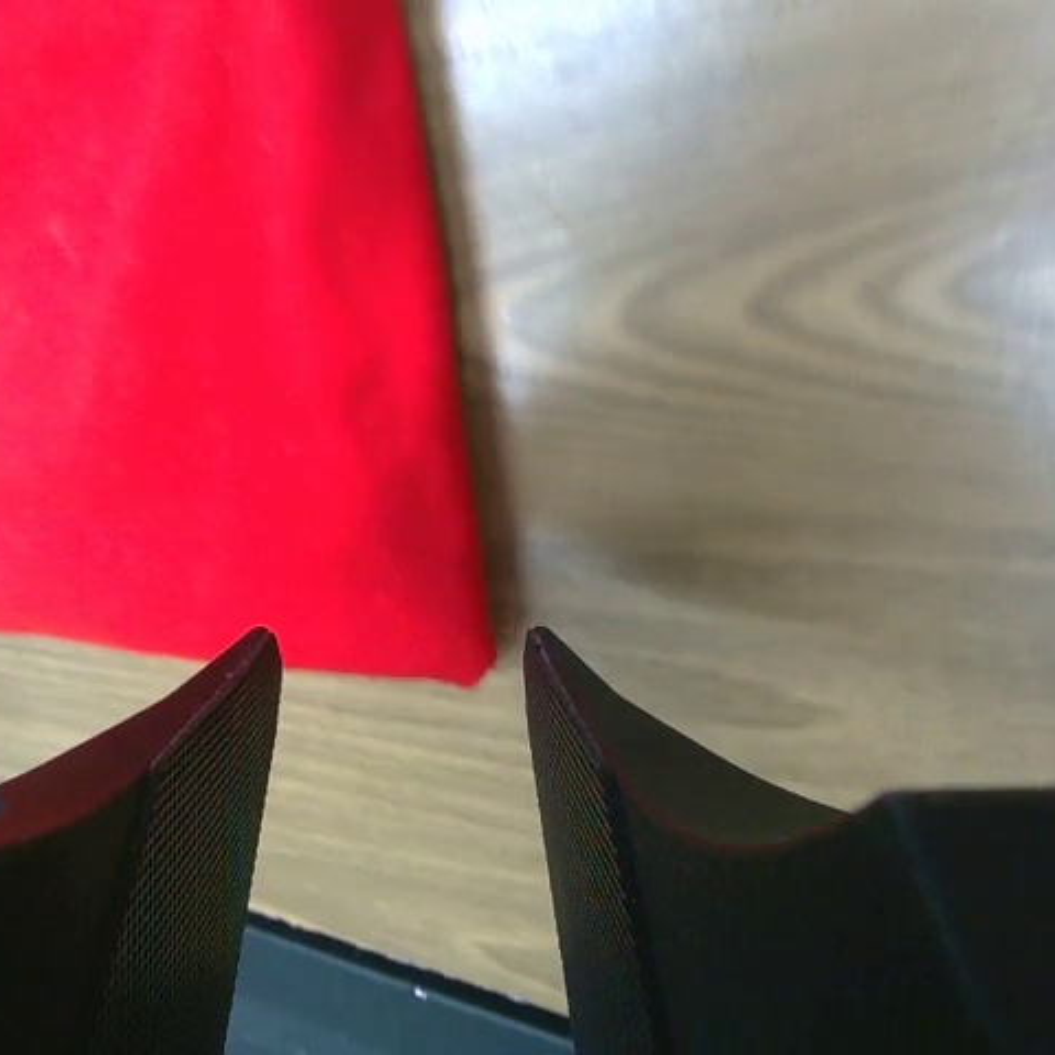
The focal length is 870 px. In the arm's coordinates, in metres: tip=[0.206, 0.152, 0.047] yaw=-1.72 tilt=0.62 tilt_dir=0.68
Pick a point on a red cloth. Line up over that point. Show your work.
Red cloth: pixel (91, 363)
Going straight down, the gripper lands at: (456, 585)
Gap right in the image ≈ -0.078 m
Gap up in the image ≈ 0.037 m
Image right, in the arm's axes = (cos(yaw), sin(yaw)) = (cos(-1.72), sin(-1.72)) = (-0.149, -0.989)
Image up, in the arm's axes = (-sin(yaw), cos(yaw)) = (0.989, -0.149)
Move = gap right · image right + gap up · image up = -0.078 · (-0.149, -0.989) + 0.037 · (0.989, -0.149) = (0.048, 0.072) m
Target = tip + move = (0.206, 0.152) + (0.048, 0.072) = (0.254, 0.224) m
Length of the move = √(0.048² + 0.072²) = 0.087 m
Already lined up (within 0.02 m)? 0.087 ≥ 0.02, so no
